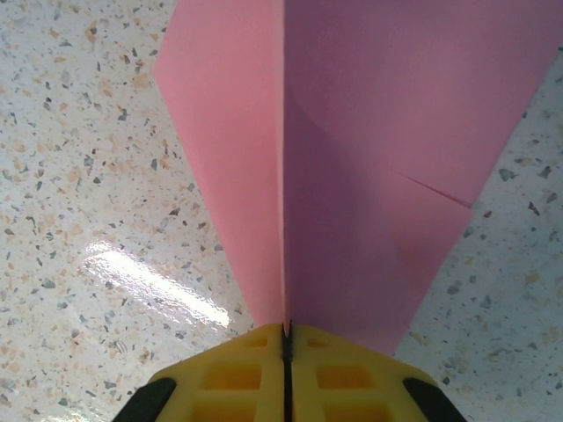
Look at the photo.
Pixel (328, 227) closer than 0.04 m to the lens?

no

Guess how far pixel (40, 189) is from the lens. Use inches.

4.2 in

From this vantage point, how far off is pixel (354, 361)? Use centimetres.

7.0 cm

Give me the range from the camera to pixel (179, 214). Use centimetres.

10.3 cm

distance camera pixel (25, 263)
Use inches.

4.3 in

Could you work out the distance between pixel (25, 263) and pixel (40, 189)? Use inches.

1.0 in

